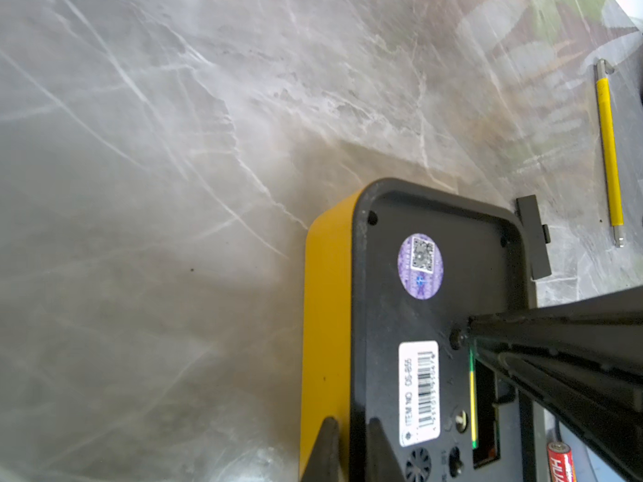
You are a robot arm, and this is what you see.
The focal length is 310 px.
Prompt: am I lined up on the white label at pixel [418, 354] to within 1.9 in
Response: yes

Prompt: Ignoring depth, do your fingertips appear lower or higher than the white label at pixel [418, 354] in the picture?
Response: In the picture, the fingertips appear lower than the white label at pixel [418, 354].

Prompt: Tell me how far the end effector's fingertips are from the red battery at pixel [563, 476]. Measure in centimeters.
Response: Distance is 19.1 cm.

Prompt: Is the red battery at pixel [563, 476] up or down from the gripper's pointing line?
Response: It's down.

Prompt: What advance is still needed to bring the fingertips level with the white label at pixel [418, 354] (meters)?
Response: About 0.023 m along the axis.

